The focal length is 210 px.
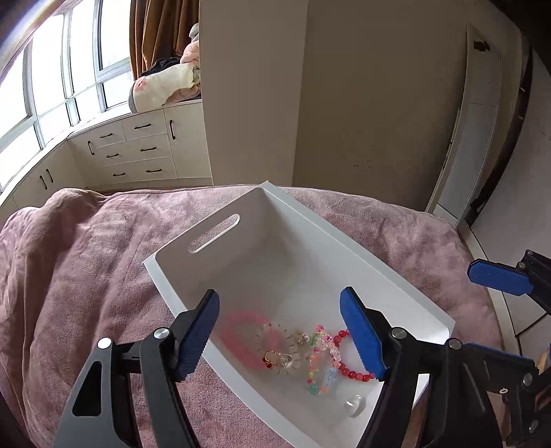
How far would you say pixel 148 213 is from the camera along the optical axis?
0.367 metres

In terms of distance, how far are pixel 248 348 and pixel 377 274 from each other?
0.557 ft

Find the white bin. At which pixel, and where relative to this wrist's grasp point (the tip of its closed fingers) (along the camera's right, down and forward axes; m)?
(248,221), offset (-0.039, -0.057, 0.156)

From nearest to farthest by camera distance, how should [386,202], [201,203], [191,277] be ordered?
[191,277], [201,203], [386,202]

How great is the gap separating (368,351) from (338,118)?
921 mm

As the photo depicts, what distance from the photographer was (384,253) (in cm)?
32.9

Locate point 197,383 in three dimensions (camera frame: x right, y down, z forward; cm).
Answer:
(-9.6, 17.6, 19.7)

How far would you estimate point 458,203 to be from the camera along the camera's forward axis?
102.3 centimetres

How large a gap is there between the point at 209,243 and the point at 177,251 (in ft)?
0.152

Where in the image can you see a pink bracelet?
[238, 339]

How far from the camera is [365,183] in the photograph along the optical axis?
1.042 m

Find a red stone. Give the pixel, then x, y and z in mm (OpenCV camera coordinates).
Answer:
(272, 357), at (-6, 140, 221)

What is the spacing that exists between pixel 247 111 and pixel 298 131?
23.3cm

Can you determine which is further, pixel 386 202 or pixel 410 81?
pixel 386 202

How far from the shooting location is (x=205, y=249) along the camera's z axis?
0.258 m

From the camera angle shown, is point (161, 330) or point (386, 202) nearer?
point (161, 330)

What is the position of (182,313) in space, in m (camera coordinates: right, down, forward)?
(-0.046, 0.037, 0.090)

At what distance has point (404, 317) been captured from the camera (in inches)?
7.44

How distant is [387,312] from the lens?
209mm

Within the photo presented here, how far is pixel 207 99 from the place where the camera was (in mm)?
657
